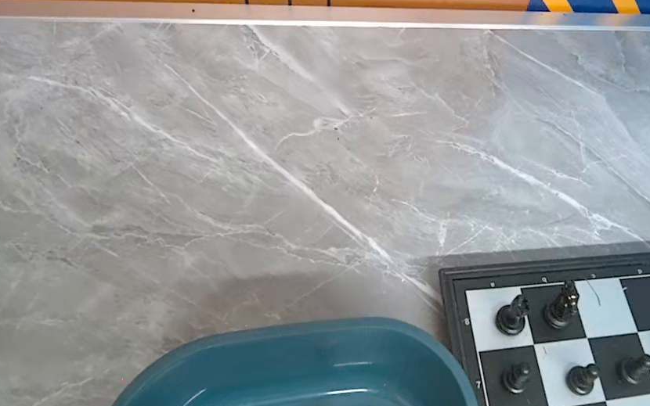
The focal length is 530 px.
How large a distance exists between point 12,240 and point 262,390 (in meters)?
0.178

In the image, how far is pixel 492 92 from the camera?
0.429m

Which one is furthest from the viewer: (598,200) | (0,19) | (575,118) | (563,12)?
(563,12)

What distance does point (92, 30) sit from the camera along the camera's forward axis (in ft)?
1.496

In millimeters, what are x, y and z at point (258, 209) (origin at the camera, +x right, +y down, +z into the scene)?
(-40, 4, 375)

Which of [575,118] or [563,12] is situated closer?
[575,118]

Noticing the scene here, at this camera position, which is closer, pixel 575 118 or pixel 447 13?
pixel 575 118

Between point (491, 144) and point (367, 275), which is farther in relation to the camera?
point (491, 144)

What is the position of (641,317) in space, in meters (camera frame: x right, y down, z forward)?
(0.203, 0.070, 0.304)

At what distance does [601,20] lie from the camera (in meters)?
0.480

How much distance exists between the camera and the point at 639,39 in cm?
46.9

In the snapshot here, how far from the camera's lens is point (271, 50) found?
1.476 ft

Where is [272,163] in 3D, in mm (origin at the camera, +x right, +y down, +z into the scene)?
(-33, -27, 393)

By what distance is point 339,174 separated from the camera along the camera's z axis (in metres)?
0.388

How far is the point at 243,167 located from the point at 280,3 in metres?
0.192

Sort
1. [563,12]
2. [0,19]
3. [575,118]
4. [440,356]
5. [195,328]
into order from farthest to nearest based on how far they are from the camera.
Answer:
[563,12] → [0,19] → [575,118] → [195,328] → [440,356]

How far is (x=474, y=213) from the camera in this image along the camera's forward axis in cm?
37.0

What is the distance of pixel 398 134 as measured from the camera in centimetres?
40.6

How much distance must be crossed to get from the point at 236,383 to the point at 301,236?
10.2 centimetres

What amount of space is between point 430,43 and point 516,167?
138mm

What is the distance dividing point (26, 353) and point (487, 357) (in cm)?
25.2

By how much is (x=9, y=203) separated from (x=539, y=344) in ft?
1.100

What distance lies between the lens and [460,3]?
50.9cm
